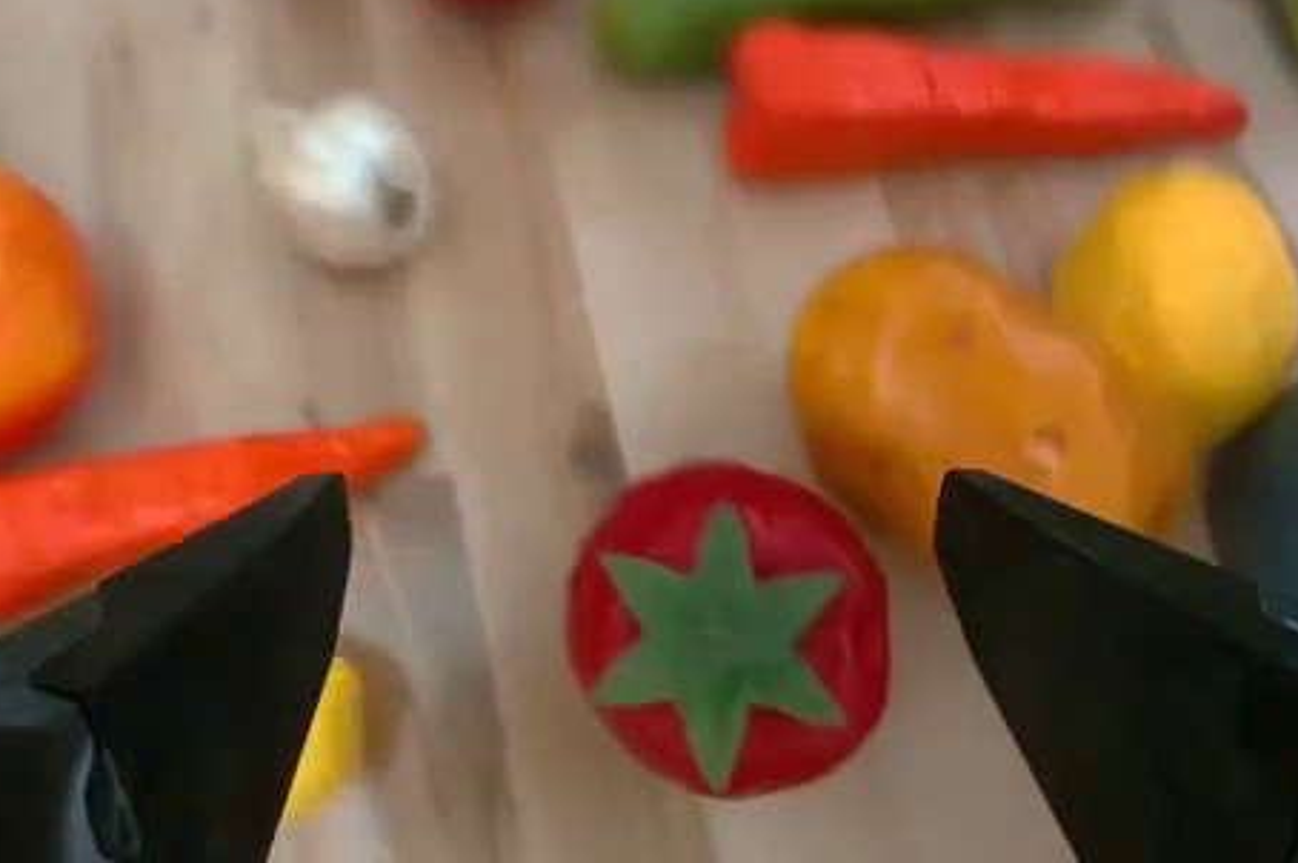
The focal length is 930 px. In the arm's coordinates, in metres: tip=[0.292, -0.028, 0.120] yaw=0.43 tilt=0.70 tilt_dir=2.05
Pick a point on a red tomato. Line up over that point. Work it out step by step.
Red tomato: at (727, 627)
Where the gripper would land: (626, 587)
Gap right in the picture: about 0.018 m
Gap up in the picture: about -0.007 m
Picture right, in the arm's axes = (cos(yaw), sin(yaw)) = (cos(0.43), sin(0.43)) = (0.909, 0.417)
Picture up, in the arm's axes = (-sin(yaw), cos(yaw)) = (-0.417, 0.909)
Move = gap right * picture right + gap up * picture up = 0.018 * (0.909, 0.417) + (-0.007) * (-0.417, 0.909) = (0.019, 0.001) m
Target = tip + move = (0.292, -0.028) + (0.019, 0.001) = (0.311, -0.027) m
Distance to move = sqrt(0.019^2 + 0.001^2) = 0.019 m
Lined up before the move (within 0.02 m)? 0.019 < 0.02, so yes
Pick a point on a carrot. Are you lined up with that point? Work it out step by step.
Carrot: at (67, 521)
Where the gripper would land: (626, 587)
Gap right in the picture: about -0.132 m
Gap up in the picture: about 0.020 m
Picture right, in the arm's axes = (cos(yaw), sin(yaw)) = (cos(0.43), sin(0.43)) = (0.909, 0.417)
Picture up, in the arm's axes = (-sin(yaw), cos(yaw)) = (-0.417, 0.909)
Move = gap right * picture right + gap up * picture up = -0.132 * (0.909, 0.417) + 0.020 * (-0.417, 0.909) = (-0.128, -0.037) m
Target = tip + move = (0.292, -0.028) + (-0.128, -0.037) = (0.164, -0.065) m
Distance to move = sqrt((-0.128)^2 + (-0.037)^2) = 0.133 m
Lined up (within 0.02 m)? 0.133 >= 0.02, so no
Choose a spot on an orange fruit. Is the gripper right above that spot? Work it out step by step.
Orange fruit: at (936, 392)
Where the gripper would land: (626, 587)
Gap right in the picture: about 0.066 m
Gap up in the picture: about 0.041 m
Picture right, in the arm's axes = (cos(yaw), sin(yaw)) = (cos(0.43), sin(0.43)) = (0.909, 0.417)
Picture up, in the arm's axes = (-sin(yaw), cos(yaw)) = (-0.417, 0.909)
Move = gap right * picture right + gap up * picture up = 0.066 * (0.909, 0.417) + 0.041 * (-0.417, 0.909) = (0.043, 0.065) m
Target = tip + move = (0.292, -0.028) + (0.043, 0.065) = (0.335, 0.037) m
Distance to move = sqrt(0.043^2 + 0.065^2) = 0.078 m
Lined up (within 0.02 m)? 0.078 >= 0.02, so no
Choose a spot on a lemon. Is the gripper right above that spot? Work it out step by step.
Lemon: at (1179, 284)
Where the gripper would land: (626, 587)
Gap right in the picture: about 0.125 m
Gap up in the picture: about 0.067 m
Picture right, in the arm's axes = (cos(yaw), sin(yaw)) = (cos(0.43), sin(0.43)) = (0.909, 0.417)
Picture up, in the arm's axes = (-sin(yaw), cos(yaw)) = (-0.417, 0.909)
Move = gap right * picture right + gap up * picture up = 0.125 * (0.909, 0.417) + 0.067 * (-0.417, 0.909) = (0.086, 0.113) m
Target = tip + move = (0.292, -0.028) + (0.086, 0.113) = (0.378, 0.085) m
Distance to move = sqrt(0.086^2 + 0.113^2) = 0.142 m
Lined up (within 0.02 m)? 0.142 >= 0.02, so no
